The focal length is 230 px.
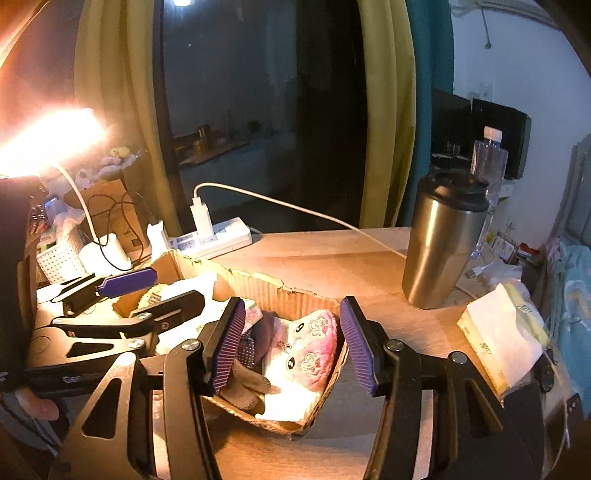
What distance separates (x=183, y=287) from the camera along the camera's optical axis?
0.863ft

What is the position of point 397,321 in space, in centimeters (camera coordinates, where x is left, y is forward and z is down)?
(-13.3, 25.2, 10.0)

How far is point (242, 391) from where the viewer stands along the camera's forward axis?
0.598ft

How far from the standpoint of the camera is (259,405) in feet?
0.574

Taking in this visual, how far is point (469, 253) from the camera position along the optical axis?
195 millimetres

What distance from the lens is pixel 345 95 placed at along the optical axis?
0.671 metres

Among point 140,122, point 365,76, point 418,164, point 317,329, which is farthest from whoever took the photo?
point 418,164

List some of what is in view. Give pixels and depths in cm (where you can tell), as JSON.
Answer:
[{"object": "dark window", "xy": [251, 111]}, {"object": "wooden desk", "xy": [332, 255], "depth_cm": 37.4}]

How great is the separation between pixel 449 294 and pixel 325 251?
8.42 inches

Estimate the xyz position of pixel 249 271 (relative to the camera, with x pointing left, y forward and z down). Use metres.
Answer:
(0.067, 0.355, 0.047)

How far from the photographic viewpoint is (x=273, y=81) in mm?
604

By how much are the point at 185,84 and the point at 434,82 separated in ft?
4.127

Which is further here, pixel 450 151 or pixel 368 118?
pixel 450 151

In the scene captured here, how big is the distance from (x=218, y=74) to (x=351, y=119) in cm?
48.2

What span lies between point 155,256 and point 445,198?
433 mm

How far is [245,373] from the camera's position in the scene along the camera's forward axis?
0.179 m

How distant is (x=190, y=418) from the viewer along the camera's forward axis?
0.043 meters
